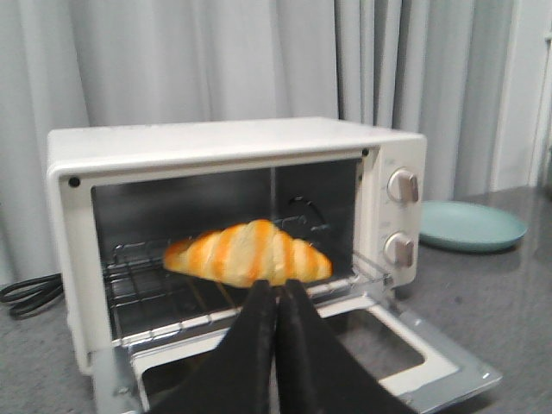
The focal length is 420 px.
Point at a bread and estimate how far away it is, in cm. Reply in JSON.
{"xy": [244, 254], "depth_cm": 37.7}
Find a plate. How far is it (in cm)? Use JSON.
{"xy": [459, 226], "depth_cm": 73.1}
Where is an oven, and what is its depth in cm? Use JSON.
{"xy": [286, 163], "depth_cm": 38.0}
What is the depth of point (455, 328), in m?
0.459
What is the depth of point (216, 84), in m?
0.652
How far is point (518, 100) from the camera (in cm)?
94.9
